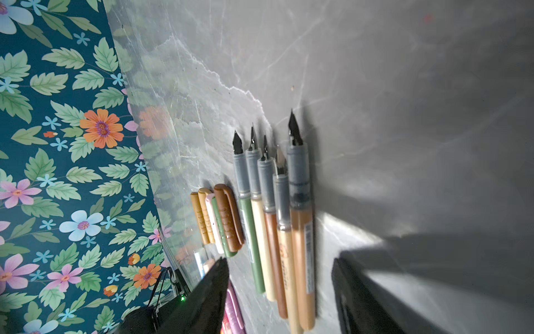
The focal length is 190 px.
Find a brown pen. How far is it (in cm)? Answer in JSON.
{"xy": [229, 211], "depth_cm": 16.9}
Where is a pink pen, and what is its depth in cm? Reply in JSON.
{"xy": [232, 310], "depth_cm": 22.5}
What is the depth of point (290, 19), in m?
0.087
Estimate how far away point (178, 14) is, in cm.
17.1
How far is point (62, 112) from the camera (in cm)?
49.3
